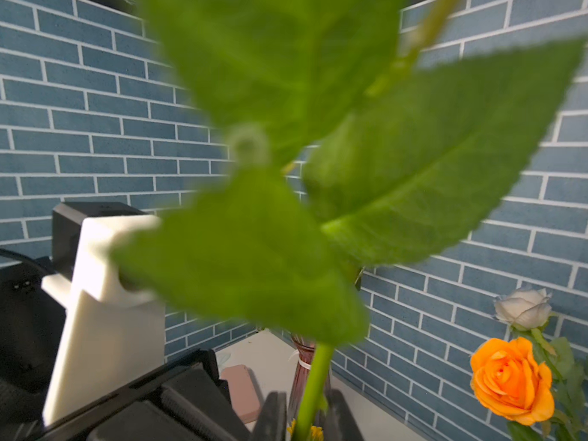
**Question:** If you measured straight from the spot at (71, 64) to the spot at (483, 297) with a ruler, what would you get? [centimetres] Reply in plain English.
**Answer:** Around 93.2 centimeters, point to point.

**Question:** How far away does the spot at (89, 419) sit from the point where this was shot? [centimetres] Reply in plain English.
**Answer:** The depth is 10.9 centimeters.

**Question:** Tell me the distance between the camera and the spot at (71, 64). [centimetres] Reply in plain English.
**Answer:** Maybe 61.9 centimeters.

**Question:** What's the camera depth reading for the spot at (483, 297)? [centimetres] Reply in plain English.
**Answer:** The depth is 53.9 centimeters.

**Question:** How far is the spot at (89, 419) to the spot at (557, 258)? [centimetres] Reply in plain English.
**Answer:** 61.4 centimeters or so.

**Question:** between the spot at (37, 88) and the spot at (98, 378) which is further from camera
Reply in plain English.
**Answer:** The spot at (37, 88) is the more distant one.

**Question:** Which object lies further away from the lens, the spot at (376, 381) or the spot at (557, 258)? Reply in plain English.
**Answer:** It's the spot at (376, 381).

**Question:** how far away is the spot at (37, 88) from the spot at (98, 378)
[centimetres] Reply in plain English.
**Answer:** That's roughly 69.2 centimeters.

